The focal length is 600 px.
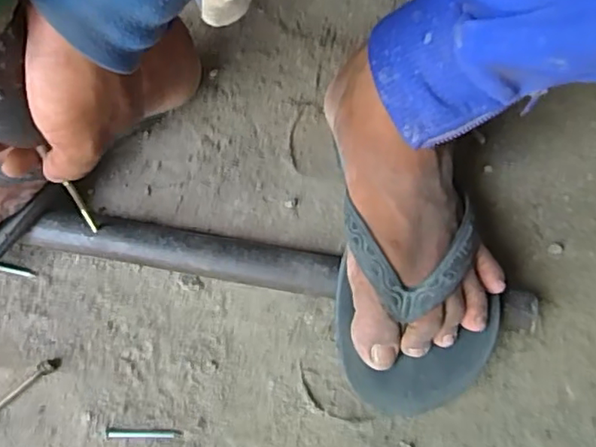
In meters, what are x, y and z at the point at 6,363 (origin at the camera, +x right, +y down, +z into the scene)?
(-0.208, 0.100, 0.421)

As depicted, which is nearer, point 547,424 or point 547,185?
point 547,424

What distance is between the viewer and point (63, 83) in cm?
25.1

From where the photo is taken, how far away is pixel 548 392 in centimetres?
41.6

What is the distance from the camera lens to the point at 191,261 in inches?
16.41

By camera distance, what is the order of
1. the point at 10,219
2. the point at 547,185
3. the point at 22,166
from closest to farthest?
the point at 22,166 < the point at 10,219 < the point at 547,185

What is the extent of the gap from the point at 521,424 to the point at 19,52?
37.6 cm

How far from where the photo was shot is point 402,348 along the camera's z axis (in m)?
0.380

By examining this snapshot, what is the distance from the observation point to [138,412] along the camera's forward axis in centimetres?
41.0

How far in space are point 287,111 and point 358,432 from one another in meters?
0.252

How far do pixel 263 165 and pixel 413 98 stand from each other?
5.94 inches

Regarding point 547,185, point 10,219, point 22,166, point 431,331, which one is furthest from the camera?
point 547,185

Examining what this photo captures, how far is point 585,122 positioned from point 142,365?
0.390m

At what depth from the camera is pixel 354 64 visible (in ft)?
1.367

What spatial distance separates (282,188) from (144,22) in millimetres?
232

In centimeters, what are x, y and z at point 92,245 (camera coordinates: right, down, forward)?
(-14.7, 1.6, 42.2)

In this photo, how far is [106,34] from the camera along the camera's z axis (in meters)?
0.242

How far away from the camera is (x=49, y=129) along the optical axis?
26.3 centimetres

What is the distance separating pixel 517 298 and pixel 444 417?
9.4 cm

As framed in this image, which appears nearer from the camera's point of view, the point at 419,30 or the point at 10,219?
the point at 419,30

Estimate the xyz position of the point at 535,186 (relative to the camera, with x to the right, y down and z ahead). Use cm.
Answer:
(18.3, -2.8, 46.7)

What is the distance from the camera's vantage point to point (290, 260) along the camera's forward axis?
41.5 cm

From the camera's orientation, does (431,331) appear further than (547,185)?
No
